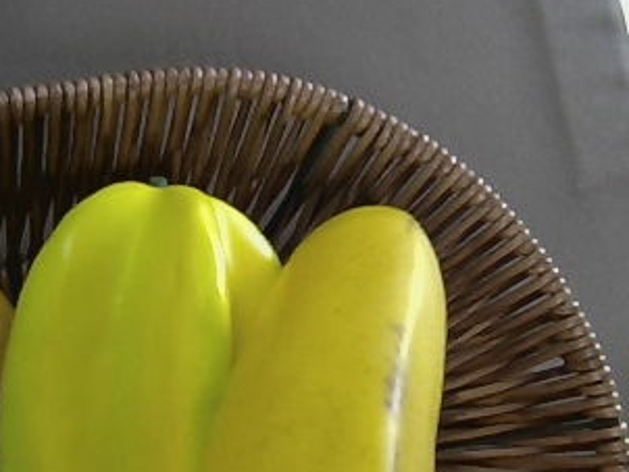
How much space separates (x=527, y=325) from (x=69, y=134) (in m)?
0.130

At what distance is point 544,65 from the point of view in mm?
325

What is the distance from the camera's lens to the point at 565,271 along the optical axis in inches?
12.51

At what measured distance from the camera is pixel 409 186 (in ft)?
0.819

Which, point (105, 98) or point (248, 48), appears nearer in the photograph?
point (105, 98)

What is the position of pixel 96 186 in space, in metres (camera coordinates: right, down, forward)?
(-0.052, -0.012, 0.225)

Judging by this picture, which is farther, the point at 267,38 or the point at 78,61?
the point at 267,38

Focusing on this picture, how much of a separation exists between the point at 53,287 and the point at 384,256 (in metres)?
0.063

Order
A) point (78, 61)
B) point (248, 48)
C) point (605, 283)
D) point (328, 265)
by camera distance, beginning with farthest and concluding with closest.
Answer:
point (605, 283)
point (248, 48)
point (78, 61)
point (328, 265)

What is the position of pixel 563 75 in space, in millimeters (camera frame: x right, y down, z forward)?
(80, -52, 327)

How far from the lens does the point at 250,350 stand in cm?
15.3

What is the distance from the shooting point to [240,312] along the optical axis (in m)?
0.182

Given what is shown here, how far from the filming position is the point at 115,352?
6.72 inches

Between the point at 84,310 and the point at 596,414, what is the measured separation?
0.492ft

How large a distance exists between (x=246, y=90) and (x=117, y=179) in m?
0.037

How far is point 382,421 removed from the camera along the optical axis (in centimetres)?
13.8

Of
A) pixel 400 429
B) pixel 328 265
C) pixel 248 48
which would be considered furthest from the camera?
pixel 248 48

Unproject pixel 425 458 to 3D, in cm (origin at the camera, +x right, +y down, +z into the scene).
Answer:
(1.6, 3.3, 14.5)

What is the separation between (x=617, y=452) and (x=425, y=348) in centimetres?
12.8

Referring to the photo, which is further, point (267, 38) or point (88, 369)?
point (267, 38)

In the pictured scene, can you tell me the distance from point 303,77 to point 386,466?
6.88 inches

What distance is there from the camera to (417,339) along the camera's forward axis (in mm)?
155

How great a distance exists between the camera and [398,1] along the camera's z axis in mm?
306
